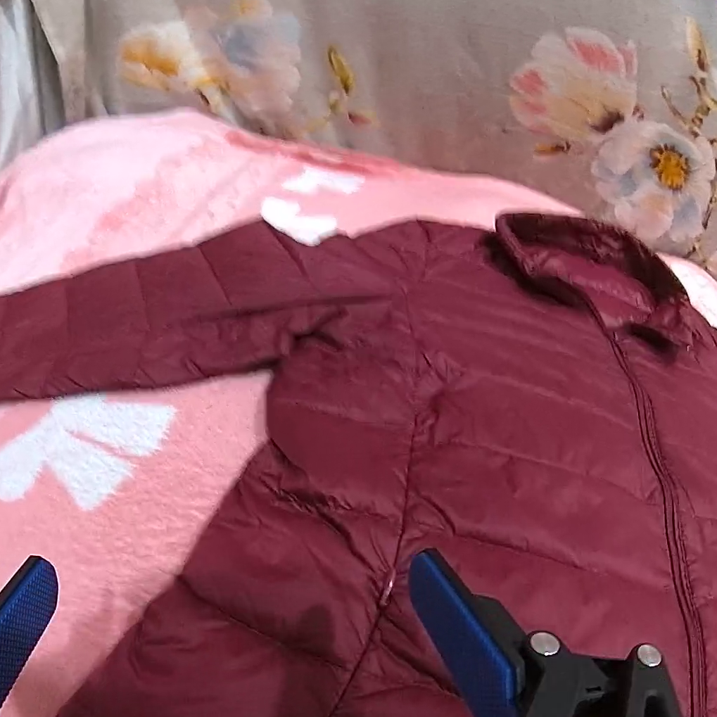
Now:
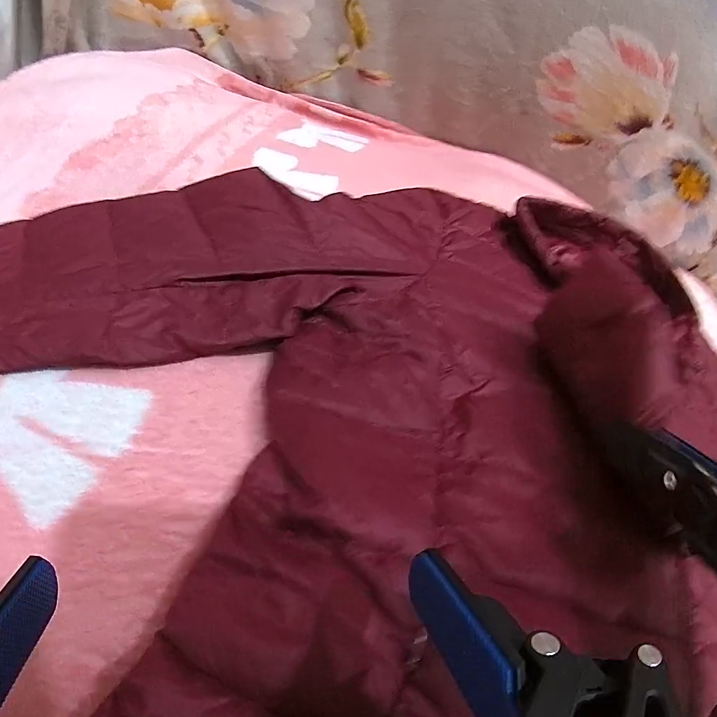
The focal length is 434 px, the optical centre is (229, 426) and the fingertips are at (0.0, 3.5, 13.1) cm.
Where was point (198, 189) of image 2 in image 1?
[211, 243]
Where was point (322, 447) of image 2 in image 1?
[309, 438]
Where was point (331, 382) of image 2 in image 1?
[318, 389]
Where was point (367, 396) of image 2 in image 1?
[349, 398]
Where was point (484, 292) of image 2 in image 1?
[464, 304]
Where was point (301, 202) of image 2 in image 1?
[300, 246]
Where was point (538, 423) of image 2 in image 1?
[507, 408]
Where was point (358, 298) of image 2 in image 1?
[344, 321]
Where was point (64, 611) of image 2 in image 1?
[104, 569]
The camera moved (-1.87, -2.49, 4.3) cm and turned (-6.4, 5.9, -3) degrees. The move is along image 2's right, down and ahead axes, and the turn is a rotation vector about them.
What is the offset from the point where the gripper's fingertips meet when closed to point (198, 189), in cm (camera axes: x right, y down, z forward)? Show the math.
Match in image 1: (211, 243)
Lens distortion: too large to triangulate
Depth ≈ 28.4 cm
Right of the camera ≈ -2.3 cm
Down from the camera ≈ -17.4 cm
From the fingertips = (right, down, depth) - fingertips = (-2.3, -17.4, 28.4) - (0.0, 3.5, 13.1) = (-2.3, -20.9, 15.3) cm
Would the fingertips close on that exact spot? no
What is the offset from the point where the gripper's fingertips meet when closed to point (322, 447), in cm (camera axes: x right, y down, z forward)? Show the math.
Match in image 1: (309, 438)
Lens distortion: small
Without the rotation = (309, 438) rotated by (6.4, -5.9, 3) degrees = (264, 393)
Shift in x = 264 - 322 = -58 px
Pixels from centre = 264 - 229 = 35 px
Depth = (focal length · move right - pixels from centre · move ahead) / shift = (434 · (-1.87) - 35 · 4.3) / (-58) = (-811.58 - 150.5) / (-58) = -962.08 / (-58) = 16.6 cm
Right of the camera = (x - centre x) · depth / focal length = (322 - 229) · 16.6 / 434 = 3.6 cm
Down from the camera = (y - centre y) · depth / focal length = (447 - 426) · 16.6 / 434 = 0.8 cm
From the fingertips = (right, down, depth) - fingertips = (3.6, 0.8, 16.6) - (0.0, 3.5, 13.1) = (3.6, -2.7, 3.5) cm
Would the fingertips close on that exact spot? no
